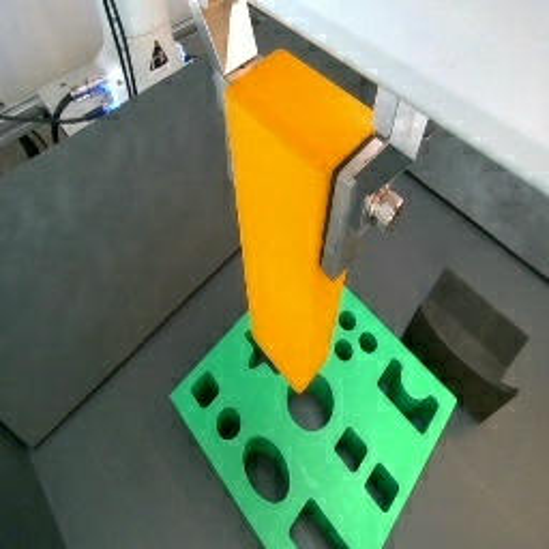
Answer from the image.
> Depth estimate for pixel (395, 52), please. Use mm.
71 millimetres
> For this image, determine the depth of the green board at pixel (344, 440). Use mm.
386 millimetres
> Quick one: depth of pixel (322, 449), in mm?
348 millimetres
> Find the depth of the tall smooth orange-yellow bar at pixel (286, 236). Use mm.
149 millimetres
> Camera-to-pixel (290, 327) range, in mm?
195 millimetres
